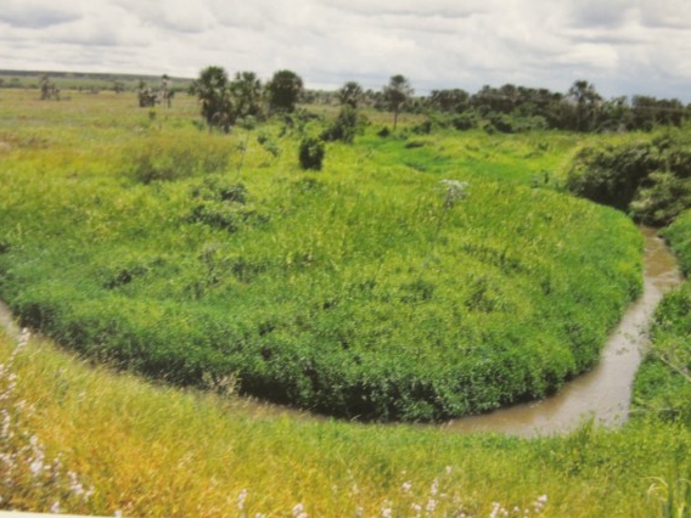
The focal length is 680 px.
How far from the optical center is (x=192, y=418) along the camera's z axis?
20.3 feet

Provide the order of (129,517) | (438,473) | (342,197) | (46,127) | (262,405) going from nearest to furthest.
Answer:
(129,517)
(438,473)
(262,405)
(342,197)
(46,127)

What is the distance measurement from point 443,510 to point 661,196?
24.5 metres

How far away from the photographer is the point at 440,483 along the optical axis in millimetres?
5160

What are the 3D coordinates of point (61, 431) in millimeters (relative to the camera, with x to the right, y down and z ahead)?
(-1853, 1122, 4376)

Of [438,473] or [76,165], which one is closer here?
[438,473]

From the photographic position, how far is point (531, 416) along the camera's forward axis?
11673 mm

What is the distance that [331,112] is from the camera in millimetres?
50365

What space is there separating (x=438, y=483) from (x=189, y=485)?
1.79 meters

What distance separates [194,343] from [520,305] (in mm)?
6575

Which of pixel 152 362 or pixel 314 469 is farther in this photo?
pixel 152 362

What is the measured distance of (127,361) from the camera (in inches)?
458

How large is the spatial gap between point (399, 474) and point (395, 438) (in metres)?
3.73

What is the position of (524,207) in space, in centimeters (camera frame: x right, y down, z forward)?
(571, -165, 2158)

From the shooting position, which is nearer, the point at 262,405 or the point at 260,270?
the point at 262,405

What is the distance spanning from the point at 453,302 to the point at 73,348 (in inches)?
284

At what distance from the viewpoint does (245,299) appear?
43.9 ft

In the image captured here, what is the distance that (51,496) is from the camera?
3711 millimetres

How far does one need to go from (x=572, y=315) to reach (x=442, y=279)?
9.22 feet

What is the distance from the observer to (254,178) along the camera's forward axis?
947 inches

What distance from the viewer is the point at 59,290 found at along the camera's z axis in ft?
43.6

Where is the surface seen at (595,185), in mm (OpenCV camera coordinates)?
(10286, -3030, 27933)

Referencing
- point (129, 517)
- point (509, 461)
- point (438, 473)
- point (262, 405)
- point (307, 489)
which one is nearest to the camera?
point (129, 517)
